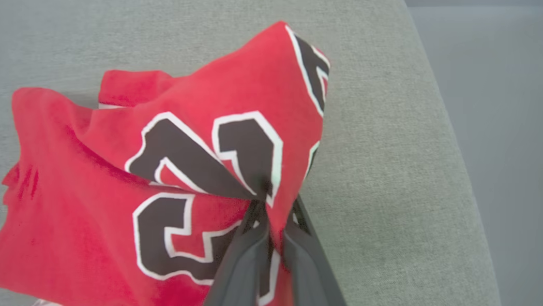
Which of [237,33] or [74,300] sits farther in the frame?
[237,33]

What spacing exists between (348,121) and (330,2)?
0.479ft

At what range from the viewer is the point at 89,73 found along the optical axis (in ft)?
0.726

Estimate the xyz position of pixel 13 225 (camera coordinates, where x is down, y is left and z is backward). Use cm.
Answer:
(5.0, 17.8, -16.9)

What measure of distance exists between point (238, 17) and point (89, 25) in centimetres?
14.6

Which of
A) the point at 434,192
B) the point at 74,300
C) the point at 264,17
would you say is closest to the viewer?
the point at 74,300

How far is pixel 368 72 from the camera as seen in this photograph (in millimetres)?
233

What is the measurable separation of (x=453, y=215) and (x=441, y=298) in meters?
0.061

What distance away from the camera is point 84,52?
0.754 feet

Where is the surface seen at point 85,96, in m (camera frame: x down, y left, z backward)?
(-0.048, 0.158, -0.212)

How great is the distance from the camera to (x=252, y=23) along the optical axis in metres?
0.249

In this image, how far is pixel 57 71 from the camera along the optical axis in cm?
22.2

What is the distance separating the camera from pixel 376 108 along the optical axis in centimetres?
21.9

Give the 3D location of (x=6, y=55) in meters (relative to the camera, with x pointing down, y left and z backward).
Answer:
(-0.093, 0.251, -0.229)

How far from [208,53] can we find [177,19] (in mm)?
56

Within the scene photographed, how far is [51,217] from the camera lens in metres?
0.163

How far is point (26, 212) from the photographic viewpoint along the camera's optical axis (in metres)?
0.170

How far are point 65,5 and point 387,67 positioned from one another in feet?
1.091

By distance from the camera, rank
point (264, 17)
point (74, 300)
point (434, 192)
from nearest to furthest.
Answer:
point (74, 300)
point (434, 192)
point (264, 17)

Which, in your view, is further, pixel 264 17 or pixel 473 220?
pixel 264 17

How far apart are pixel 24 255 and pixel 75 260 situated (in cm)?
4.0

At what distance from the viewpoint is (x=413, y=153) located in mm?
208
